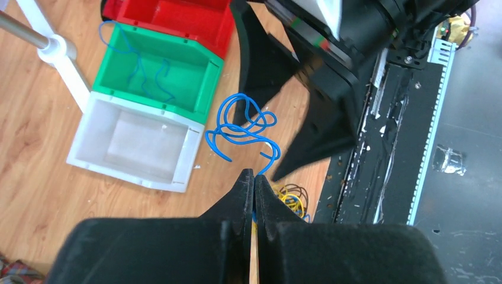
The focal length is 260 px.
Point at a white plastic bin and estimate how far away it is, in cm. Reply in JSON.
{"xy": [137, 142], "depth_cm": 47.2}
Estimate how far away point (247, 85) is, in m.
0.229
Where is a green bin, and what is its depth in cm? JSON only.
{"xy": [182, 67], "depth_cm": 48.6}
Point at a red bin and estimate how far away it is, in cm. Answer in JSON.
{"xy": [198, 20], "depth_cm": 49.6}
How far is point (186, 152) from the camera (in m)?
0.427
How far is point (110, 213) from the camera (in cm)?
46.0
